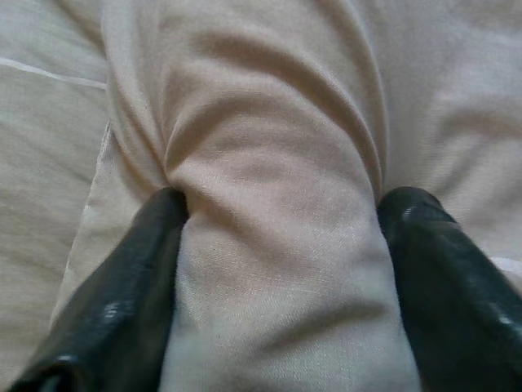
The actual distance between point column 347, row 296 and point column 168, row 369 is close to 4 centimeters.
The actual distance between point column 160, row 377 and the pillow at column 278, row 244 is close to 3 centimeters.
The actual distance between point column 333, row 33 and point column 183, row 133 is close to 4 centimeters.
